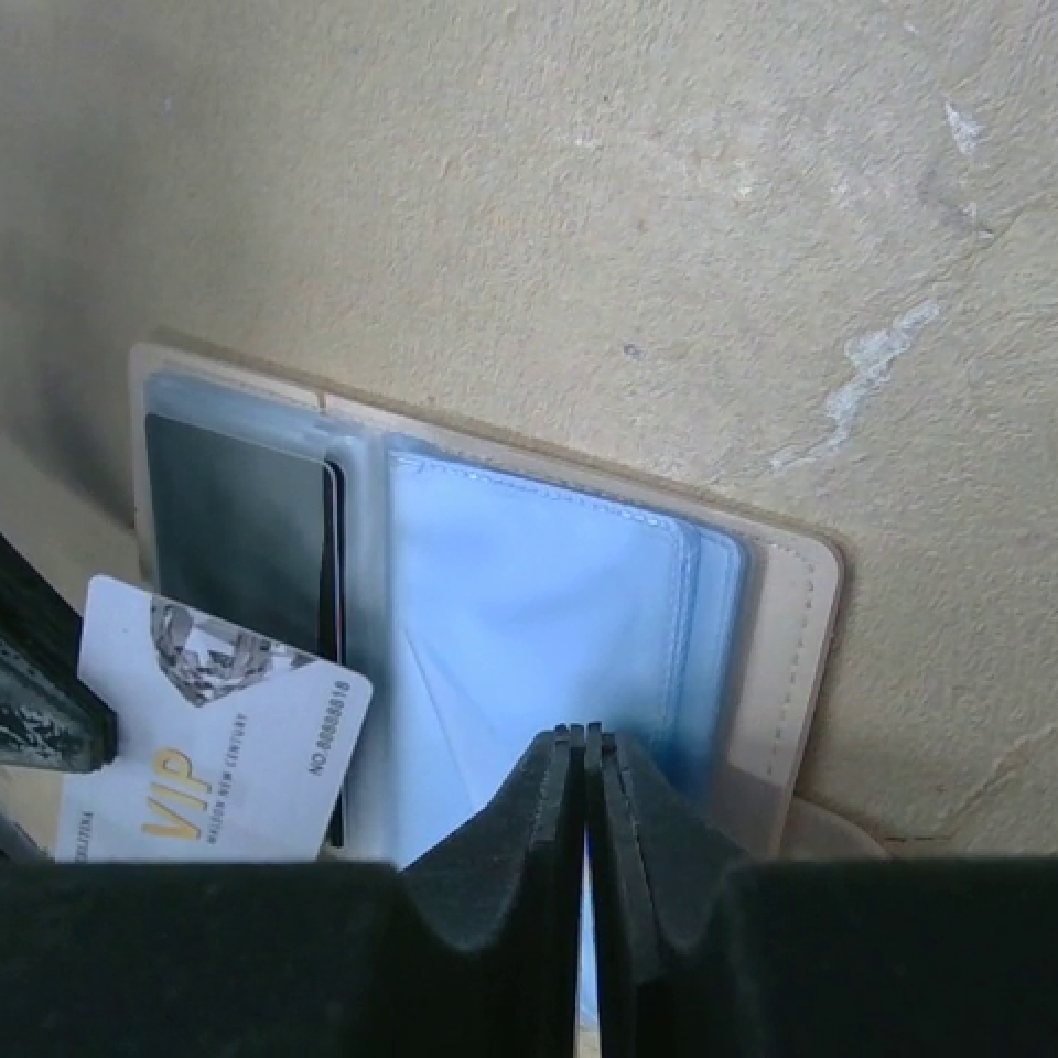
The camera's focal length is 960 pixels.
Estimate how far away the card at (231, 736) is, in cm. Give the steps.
Actual span ≈ 4.7 cm
Opposite edges: (118, 722), (352, 752)
Span in pixels = √((352 − 118)² + (752 − 722)²) = 236 px
Distance = focal length × actual span ÷ span in pixels = 960 × 4.7 ÷ 236 = 19.1 cm
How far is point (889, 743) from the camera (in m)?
0.14
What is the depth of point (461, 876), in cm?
8.4
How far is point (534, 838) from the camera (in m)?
0.09
